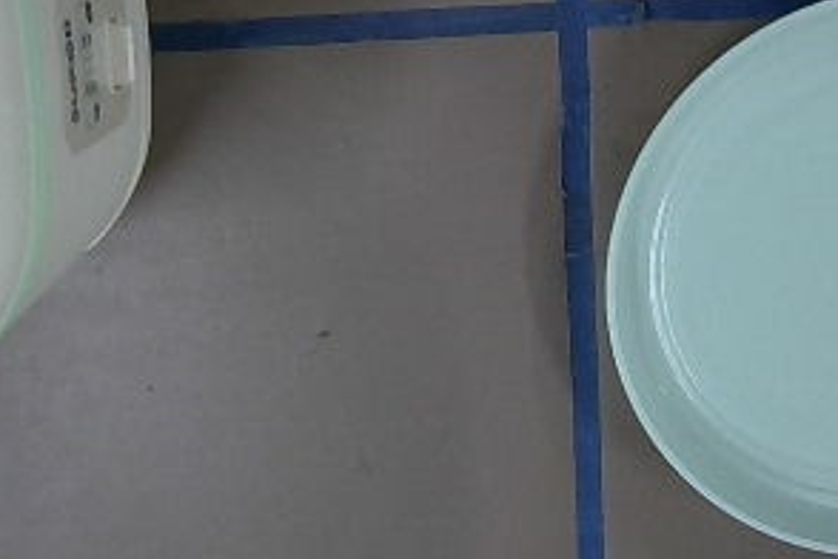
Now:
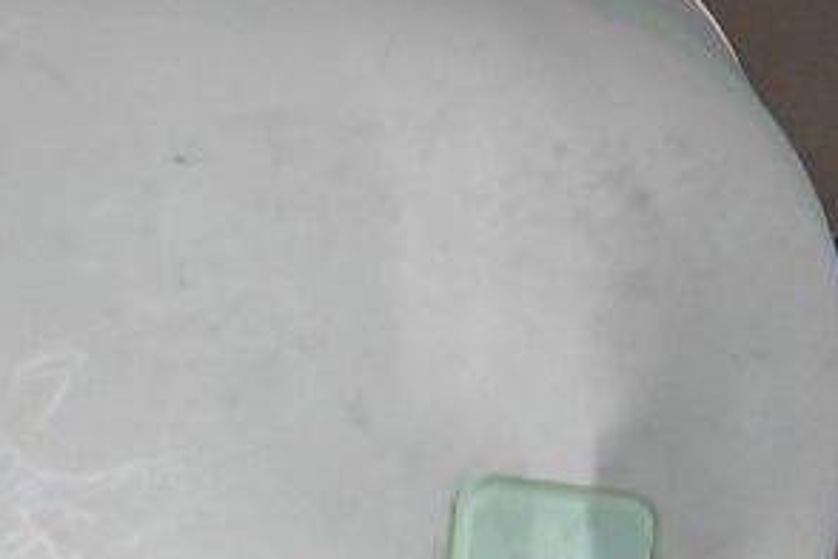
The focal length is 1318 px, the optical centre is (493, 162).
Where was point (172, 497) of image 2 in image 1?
out of view
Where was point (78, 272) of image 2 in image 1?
out of view
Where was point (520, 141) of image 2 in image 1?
out of view
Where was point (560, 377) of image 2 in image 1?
out of view
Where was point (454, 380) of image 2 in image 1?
out of view
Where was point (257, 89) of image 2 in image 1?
out of view
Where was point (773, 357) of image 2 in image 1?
out of view
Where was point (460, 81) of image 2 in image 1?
out of view
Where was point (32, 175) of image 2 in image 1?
out of view
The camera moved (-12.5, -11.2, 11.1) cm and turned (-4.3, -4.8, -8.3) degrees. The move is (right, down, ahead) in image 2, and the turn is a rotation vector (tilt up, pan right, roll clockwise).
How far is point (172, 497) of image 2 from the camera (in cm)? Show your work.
Same point in image 1: out of view, so can't triangulate
Estimated depth ≈ 16.7 cm
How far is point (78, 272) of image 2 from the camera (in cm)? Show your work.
Same point in image 1: out of view, so can't triangulate
Estimated depth ≈ 16.2 cm
